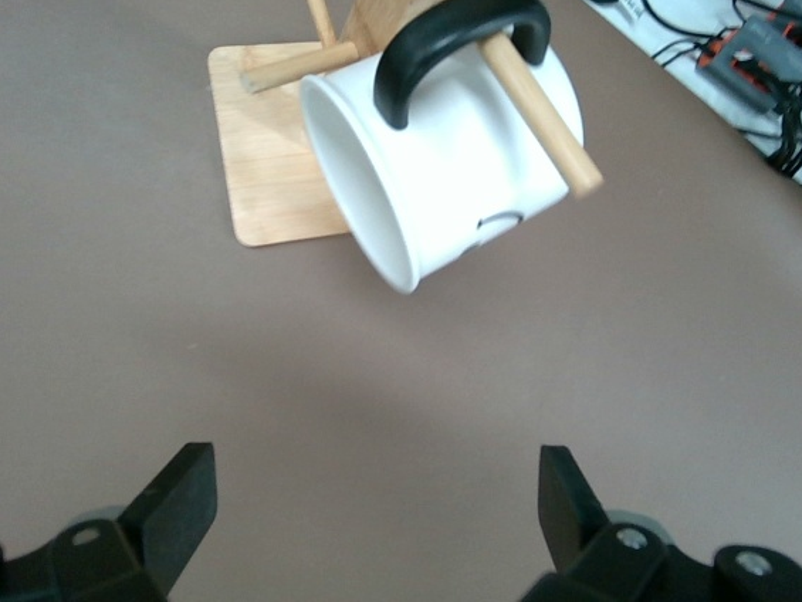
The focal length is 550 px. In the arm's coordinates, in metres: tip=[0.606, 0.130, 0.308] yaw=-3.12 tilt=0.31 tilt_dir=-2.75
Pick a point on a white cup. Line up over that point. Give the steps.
White cup: at (427, 190)
Where the gripper would land: (295, 350)
Error right in the picture ≈ 0.023 m
Error up in the picture ≈ 0.090 m
Picture right, in the arm's axes = (cos(yaw), sin(yaw)) = (cos(-3.12), sin(-3.12)) = (-1.000, -0.022)
Picture up, in the arm's axes = (-sin(yaw), cos(yaw)) = (0.022, -1.000)
Move = error right × picture right + error up × picture up = 0.023 × (-1.000, -0.022) + 0.090 × (0.022, -1.000) = (-0.021, -0.091) m
Goal = tip + move = (0.606, 0.130) + (-0.021, -0.091) = (0.585, 0.039) m
Distance to move = √((-0.021)² + (-0.091)²) = 0.093 m
Lined up before moving (within 0.02 m)? 0.093 ≥ 0.02, so no
